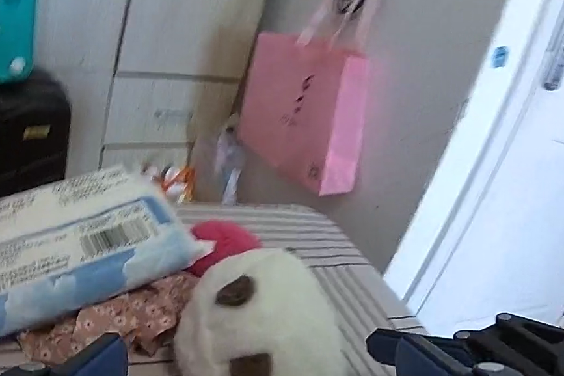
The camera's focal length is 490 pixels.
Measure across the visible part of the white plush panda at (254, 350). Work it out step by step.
True size ≈ 7.3 cm
Edges: (179, 364), (340, 335)
Size in pixels = √((340 − 179)² + (364 − 335)²) = 164 px
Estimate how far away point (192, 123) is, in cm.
123.3
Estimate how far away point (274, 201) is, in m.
1.13
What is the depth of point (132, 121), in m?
1.14
